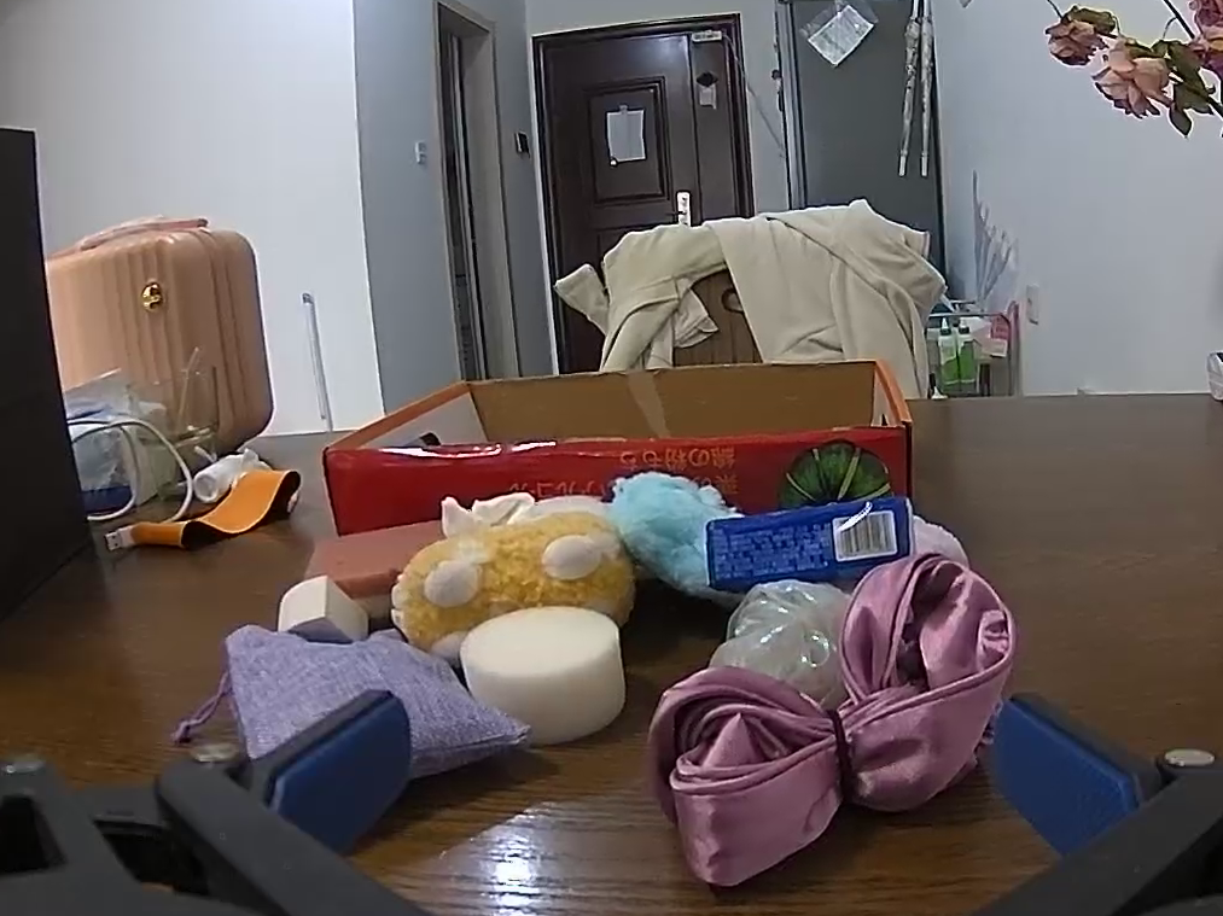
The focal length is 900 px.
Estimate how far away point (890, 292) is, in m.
1.31
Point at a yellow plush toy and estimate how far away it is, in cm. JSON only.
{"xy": [516, 578], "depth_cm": 36.4}
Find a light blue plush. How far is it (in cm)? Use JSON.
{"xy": [662, 514], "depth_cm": 39.0}
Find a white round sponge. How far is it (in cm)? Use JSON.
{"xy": [546, 671], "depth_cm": 30.7}
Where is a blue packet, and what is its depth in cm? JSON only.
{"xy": [807, 543], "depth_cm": 32.1}
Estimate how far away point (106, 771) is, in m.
0.29
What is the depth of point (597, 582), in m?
0.37
